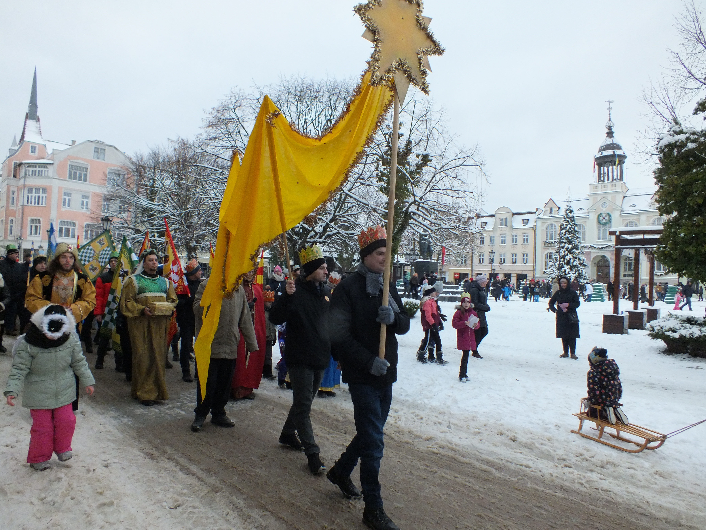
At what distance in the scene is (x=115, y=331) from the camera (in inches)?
313

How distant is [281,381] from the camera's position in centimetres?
732

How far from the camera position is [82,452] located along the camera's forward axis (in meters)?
4.26

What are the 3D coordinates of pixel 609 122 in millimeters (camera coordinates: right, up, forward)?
(36803, 20417, 62750)

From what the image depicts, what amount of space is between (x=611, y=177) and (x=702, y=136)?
63.7 meters

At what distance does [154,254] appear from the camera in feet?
20.2

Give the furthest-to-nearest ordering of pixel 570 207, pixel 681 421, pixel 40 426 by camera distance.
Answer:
pixel 570 207 → pixel 681 421 → pixel 40 426

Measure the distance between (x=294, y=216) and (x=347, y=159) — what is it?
2.46 ft

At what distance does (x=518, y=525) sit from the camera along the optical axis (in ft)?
10.9

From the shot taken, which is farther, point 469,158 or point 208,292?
point 469,158

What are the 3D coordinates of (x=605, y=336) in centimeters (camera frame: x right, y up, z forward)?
(793, -224, 1377)

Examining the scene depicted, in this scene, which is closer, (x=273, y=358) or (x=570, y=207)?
(x=273, y=358)

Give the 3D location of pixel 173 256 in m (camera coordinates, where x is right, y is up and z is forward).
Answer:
(-3.43, 0.17, 8.36)

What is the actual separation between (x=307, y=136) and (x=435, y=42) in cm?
148

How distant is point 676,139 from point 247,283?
11.3 metres

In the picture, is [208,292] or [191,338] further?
[191,338]

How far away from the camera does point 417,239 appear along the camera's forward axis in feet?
77.7

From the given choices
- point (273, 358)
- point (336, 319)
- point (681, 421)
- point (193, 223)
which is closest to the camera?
point (336, 319)

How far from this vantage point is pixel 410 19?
3.80m

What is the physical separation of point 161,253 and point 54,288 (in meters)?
25.9

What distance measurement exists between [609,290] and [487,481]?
33154mm

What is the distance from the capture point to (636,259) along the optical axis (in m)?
17.6

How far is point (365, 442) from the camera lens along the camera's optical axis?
319 cm
